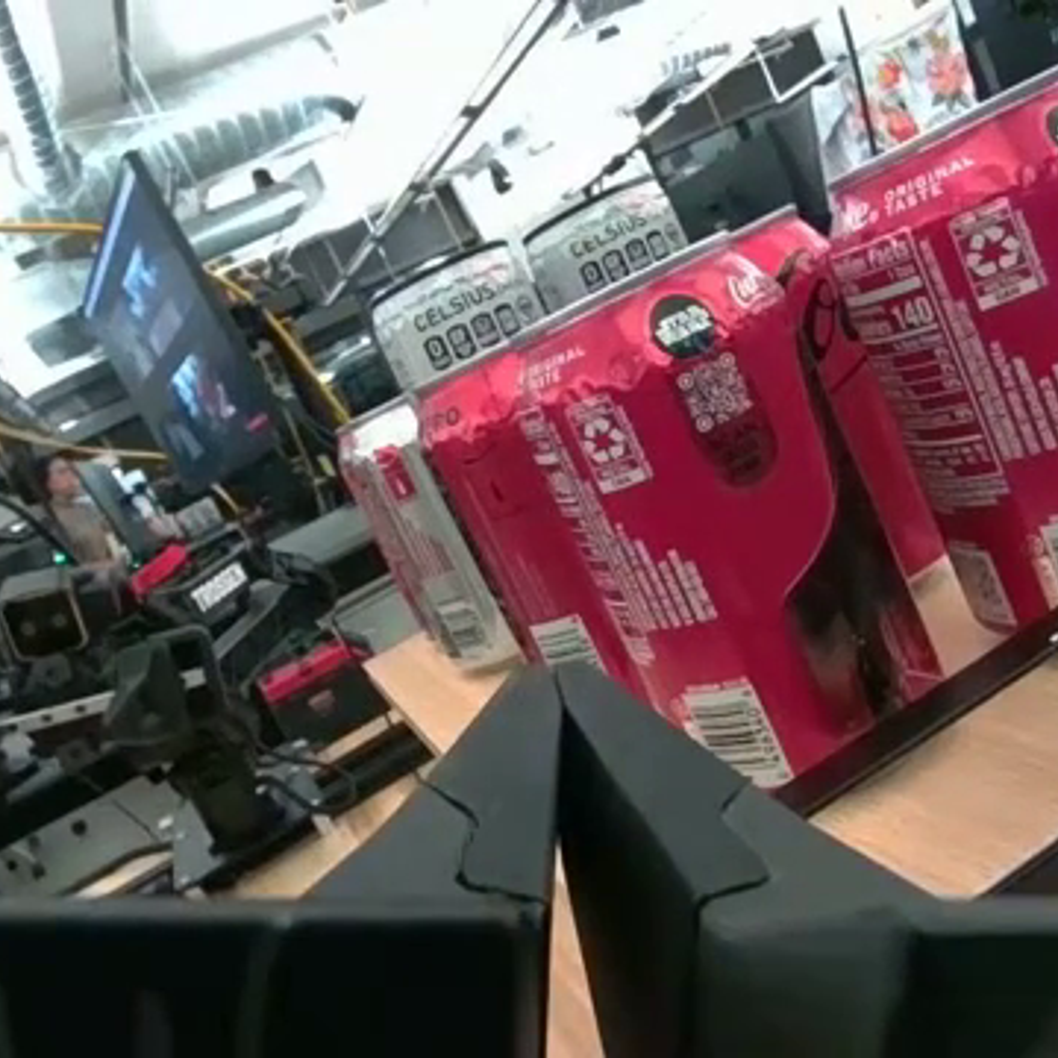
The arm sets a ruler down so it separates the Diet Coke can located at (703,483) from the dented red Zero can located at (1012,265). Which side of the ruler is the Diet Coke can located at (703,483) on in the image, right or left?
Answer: left
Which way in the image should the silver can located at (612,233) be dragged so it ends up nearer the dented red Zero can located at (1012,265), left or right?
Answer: right
